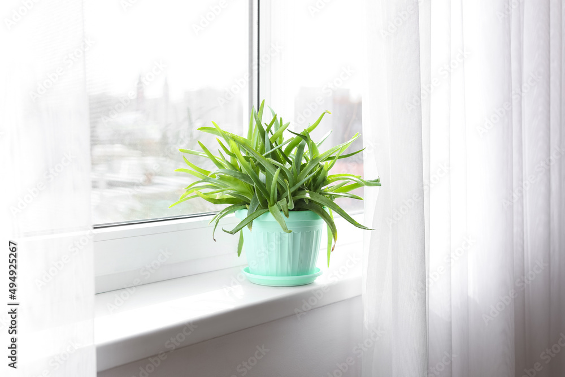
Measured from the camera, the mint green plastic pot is 1.2m away.
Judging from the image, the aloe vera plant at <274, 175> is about 0.4m long.
